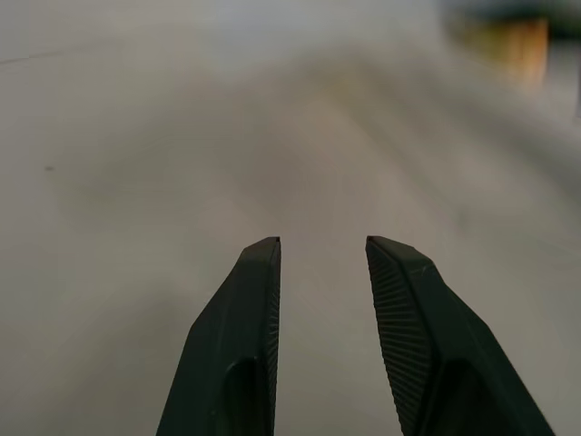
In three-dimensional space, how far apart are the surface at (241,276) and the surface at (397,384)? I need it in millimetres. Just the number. 39
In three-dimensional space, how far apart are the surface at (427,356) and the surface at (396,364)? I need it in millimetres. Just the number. 15
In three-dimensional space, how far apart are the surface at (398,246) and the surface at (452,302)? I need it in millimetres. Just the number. 23
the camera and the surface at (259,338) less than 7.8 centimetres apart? yes
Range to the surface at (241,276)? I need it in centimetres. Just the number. 7.3
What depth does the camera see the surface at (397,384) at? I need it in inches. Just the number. 2.9
